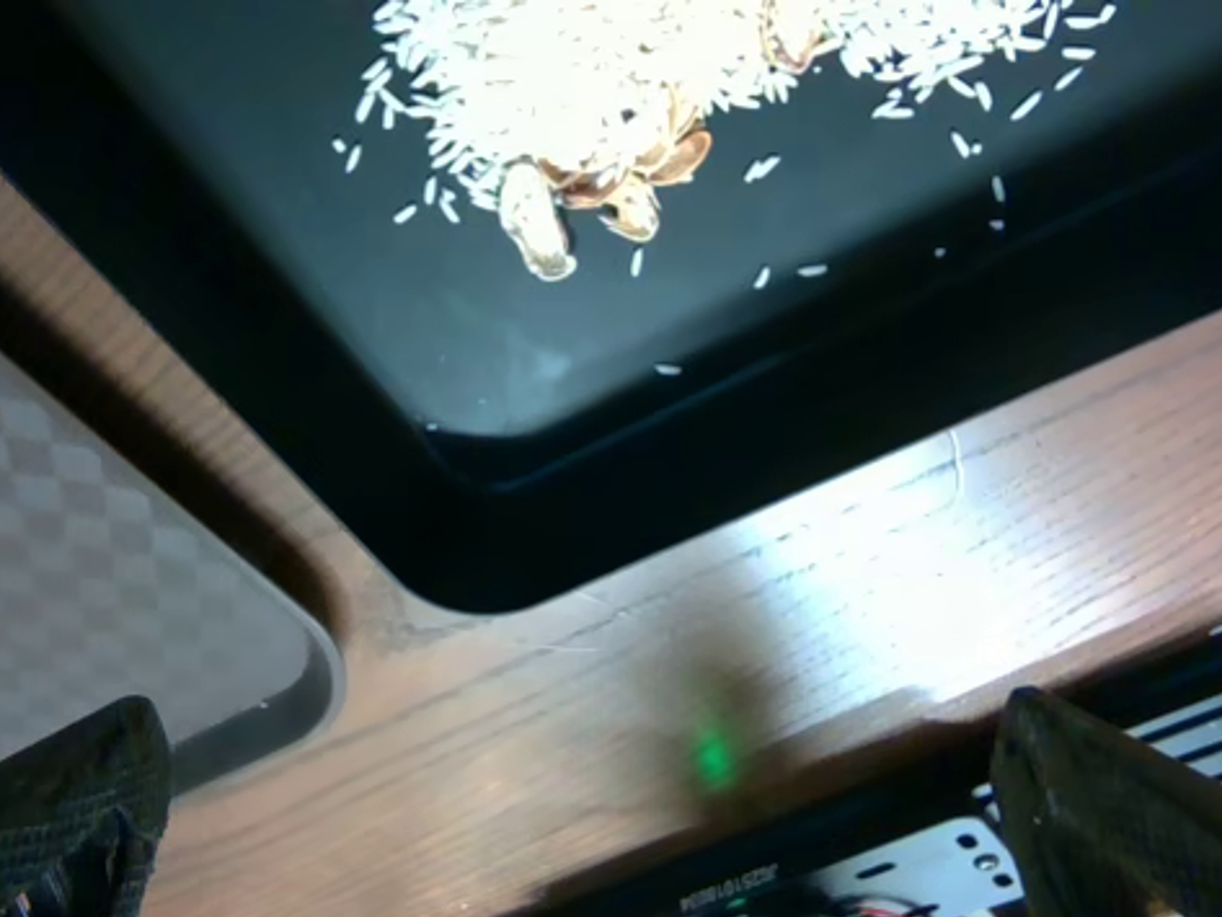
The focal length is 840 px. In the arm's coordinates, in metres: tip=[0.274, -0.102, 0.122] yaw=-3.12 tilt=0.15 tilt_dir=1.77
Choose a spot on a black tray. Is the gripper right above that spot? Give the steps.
Black tray: pixel (1200, 171)
Spot straight below the gripper: (551, 307)
Error right in the image ≈ 0.143 m
Error up in the image ≈ 0.035 m
Image right, in the arm's axes = (cos(yaw), sin(yaw)) = (cos(-3.12), sin(-3.12)) = (-1.000, -0.022)
Image up, in the arm's axes = (-sin(yaw), cos(yaw)) = (0.022, -1.000)
Move = error right × image right + error up × image up = 0.143 × (-1.000, -0.022) + 0.035 × (0.022, -1.000) = (-0.142, -0.038) m
New position = tip + move = (0.274, -0.102) + (-0.142, -0.038) = (0.132, -0.140) m
Distance to move = √((-0.142)² + (-0.038)²) = 0.147 m
Lined up (within 0.02 m)? 0.147 ≥ 0.02, so no
